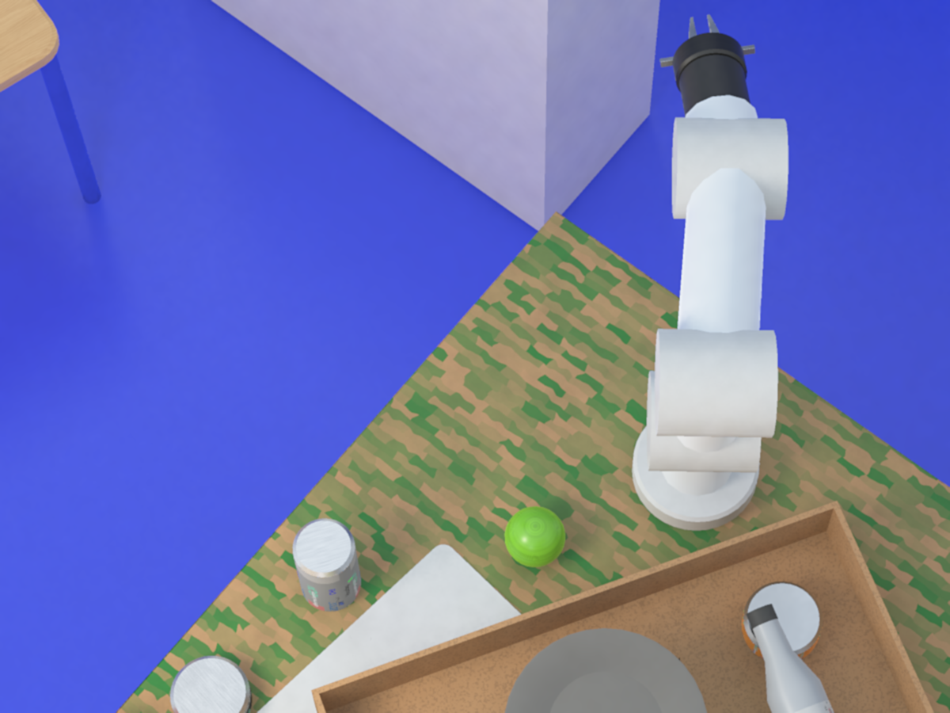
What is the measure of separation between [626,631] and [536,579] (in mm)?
186

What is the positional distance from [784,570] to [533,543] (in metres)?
0.281

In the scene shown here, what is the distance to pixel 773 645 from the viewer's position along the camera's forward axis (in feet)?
9.018

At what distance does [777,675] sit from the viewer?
8.980ft

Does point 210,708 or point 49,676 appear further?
point 49,676

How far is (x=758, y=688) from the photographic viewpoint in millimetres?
2807

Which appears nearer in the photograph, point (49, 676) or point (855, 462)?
point (855, 462)

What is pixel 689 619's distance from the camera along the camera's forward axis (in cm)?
284.0

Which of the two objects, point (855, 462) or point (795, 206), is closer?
point (855, 462)

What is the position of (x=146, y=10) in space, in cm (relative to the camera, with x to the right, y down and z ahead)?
(-52.2, -54.9, 414.7)

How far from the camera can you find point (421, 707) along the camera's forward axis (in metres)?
2.805

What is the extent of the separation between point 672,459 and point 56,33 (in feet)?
4.233

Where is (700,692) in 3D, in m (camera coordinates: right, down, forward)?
(0.233, 0.348, 2.701)

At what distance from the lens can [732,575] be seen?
2.859 meters

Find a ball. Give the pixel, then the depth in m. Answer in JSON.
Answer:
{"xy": [534, 536], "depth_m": 2.818}

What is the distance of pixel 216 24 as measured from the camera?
13.564 feet

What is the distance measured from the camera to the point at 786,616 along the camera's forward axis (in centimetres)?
280.3

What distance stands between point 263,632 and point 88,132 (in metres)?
1.424
